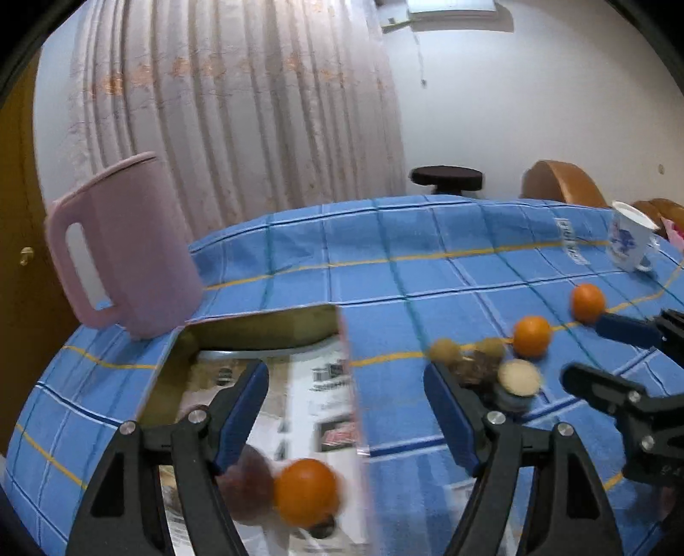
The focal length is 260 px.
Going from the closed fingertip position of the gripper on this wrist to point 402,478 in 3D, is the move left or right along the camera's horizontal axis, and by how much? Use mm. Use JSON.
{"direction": "right", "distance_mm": 35}

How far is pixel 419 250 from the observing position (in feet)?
1.101

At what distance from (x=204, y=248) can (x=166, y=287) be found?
129mm

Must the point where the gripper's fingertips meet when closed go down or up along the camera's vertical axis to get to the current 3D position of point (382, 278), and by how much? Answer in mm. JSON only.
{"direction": "up", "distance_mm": 54}

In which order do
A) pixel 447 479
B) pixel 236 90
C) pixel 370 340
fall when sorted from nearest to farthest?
pixel 447 479 → pixel 370 340 → pixel 236 90

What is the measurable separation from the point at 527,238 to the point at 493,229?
0.061m

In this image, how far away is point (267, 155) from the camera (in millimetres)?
1073

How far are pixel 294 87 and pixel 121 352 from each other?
4.376 feet

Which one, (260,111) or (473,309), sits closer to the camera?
(473,309)

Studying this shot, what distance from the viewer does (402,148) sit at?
221.3 cm

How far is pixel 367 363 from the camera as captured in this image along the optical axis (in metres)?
0.205

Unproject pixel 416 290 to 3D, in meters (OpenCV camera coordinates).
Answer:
(0.078, -0.005, 0.277)

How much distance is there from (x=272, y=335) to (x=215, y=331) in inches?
2.08

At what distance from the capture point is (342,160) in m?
1.559

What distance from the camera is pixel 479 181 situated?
5.593 feet

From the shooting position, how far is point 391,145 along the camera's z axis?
2.054 metres

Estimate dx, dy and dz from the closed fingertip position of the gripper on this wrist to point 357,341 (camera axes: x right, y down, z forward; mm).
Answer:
(11, 6, 96)

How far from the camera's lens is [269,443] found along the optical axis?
153 millimetres

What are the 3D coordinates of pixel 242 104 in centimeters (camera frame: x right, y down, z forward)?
(-44.4, -83.2, 86.0)

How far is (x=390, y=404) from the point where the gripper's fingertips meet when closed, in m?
0.066

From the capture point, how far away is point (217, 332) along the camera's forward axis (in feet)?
0.691

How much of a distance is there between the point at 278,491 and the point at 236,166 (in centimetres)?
120.9

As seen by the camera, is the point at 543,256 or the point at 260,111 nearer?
the point at 543,256

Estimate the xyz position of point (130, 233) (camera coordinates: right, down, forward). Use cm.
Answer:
(-23.5, -6.8, 21.1)

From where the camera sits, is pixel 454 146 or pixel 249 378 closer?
pixel 249 378

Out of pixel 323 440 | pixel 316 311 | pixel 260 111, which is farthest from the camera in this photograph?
pixel 260 111

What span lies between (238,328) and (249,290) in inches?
4.73
